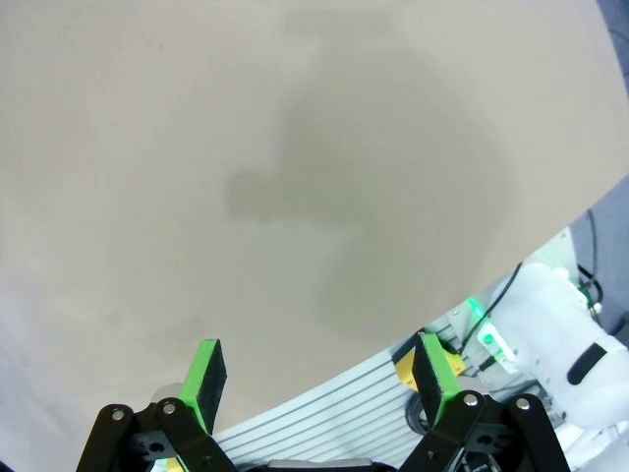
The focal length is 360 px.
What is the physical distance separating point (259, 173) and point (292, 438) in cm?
54.0

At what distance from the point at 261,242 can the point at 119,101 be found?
16.0cm

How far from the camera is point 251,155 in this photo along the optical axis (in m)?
0.257

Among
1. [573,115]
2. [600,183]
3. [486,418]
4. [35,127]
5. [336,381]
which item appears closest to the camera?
[486,418]

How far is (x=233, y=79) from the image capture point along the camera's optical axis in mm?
232

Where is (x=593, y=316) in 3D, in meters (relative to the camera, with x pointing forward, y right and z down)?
(0.403, 0.407, 0.107)

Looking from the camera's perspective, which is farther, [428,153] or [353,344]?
[353,344]

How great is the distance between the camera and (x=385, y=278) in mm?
312

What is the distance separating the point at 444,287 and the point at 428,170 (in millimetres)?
117

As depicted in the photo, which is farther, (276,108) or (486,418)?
(276,108)

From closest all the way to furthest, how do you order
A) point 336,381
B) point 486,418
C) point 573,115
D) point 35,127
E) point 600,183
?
point 486,418, point 35,127, point 573,115, point 600,183, point 336,381

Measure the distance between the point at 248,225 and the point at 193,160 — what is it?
0.067 metres

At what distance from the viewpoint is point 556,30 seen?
226 millimetres

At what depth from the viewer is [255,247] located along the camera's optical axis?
0.287 meters

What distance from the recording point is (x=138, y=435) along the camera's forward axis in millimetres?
82

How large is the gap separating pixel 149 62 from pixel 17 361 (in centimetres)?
39.3

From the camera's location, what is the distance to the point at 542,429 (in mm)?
73

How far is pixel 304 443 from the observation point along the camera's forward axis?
61.5 cm

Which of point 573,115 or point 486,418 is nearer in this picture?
point 486,418

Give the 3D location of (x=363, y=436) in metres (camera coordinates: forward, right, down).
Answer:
(0.621, 0.093, 0.375)

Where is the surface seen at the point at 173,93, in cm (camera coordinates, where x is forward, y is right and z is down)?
(23.0, -10.3, -10.8)

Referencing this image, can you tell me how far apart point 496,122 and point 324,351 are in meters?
0.264

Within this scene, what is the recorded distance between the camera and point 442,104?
9.92 inches
